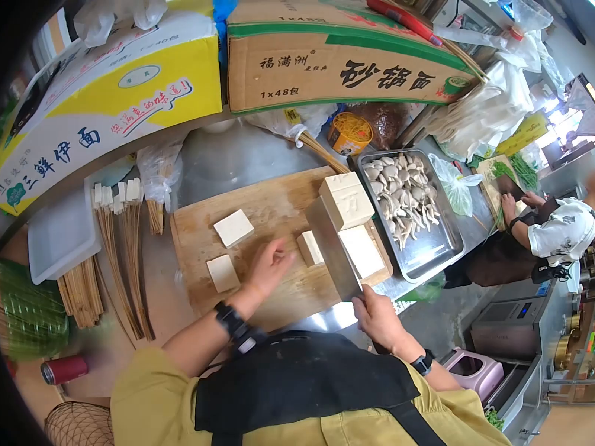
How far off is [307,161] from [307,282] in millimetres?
334

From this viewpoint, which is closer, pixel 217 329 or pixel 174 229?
pixel 217 329

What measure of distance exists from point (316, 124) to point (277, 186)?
21.4cm

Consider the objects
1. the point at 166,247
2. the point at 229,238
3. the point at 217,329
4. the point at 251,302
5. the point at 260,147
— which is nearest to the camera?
the point at 217,329

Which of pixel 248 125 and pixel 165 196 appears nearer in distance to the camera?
pixel 165 196

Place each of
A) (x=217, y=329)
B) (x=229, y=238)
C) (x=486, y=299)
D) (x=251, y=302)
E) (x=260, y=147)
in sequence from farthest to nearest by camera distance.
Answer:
(x=486, y=299), (x=260, y=147), (x=229, y=238), (x=251, y=302), (x=217, y=329)

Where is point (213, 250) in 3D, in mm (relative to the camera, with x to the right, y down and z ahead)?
(-188, 60, 486)

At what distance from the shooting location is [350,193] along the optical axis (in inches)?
19.79

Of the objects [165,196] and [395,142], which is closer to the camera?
[165,196]

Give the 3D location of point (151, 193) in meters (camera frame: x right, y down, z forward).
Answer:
(-0.352, -0.072, 0.464)

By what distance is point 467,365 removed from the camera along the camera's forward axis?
132.6 centimetres

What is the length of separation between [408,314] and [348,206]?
138.8 cm

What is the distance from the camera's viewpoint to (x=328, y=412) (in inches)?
6.31

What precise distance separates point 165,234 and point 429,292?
1.283 metres

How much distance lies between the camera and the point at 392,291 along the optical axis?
21.95 inches

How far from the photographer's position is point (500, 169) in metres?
0.816

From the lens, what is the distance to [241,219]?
1.515 feet

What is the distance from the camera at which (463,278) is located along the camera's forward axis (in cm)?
103.6

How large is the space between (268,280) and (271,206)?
0.212 meters

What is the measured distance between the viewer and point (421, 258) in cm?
59.3

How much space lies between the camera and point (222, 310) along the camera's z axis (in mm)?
317

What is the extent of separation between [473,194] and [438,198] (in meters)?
0.264

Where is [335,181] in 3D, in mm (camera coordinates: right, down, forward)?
(84, -95, 508)
